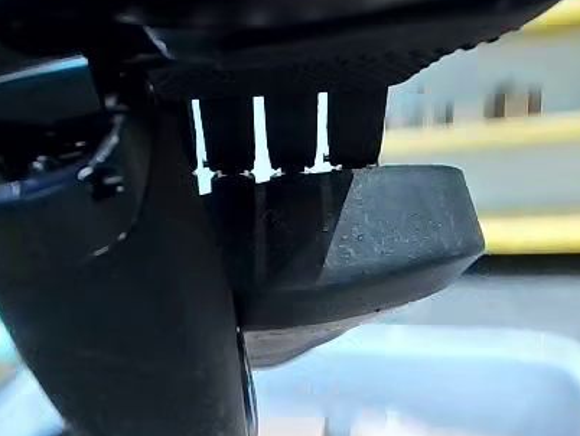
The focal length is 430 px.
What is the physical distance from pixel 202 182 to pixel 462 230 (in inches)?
2.30

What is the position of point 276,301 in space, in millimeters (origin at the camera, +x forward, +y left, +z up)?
(76, 3, -14)

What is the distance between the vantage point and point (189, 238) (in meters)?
0.064

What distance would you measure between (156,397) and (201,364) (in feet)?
0.034

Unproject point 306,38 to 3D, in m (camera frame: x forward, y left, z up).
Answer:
(0.055, -0.002, 0.023)

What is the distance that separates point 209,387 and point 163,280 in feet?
0.083

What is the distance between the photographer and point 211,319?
70 millimetres

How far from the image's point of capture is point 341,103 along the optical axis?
9.4cm

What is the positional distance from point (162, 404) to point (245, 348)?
18 millimetres

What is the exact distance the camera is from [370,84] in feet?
0.264

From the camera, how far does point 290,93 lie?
0.084 m

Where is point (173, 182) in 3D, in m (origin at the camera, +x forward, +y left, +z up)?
(0.061, 0.017, 0.005)

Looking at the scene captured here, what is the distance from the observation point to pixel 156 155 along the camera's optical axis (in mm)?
59

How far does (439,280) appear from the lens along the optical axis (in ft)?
0.310

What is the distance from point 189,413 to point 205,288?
27 millimetres

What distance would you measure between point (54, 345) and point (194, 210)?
0.096ft

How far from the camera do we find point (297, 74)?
0.075 meters

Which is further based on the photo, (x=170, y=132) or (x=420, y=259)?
(x=420, y=259)

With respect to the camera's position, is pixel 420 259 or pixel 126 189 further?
pixel 420 259

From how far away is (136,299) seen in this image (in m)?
0.062
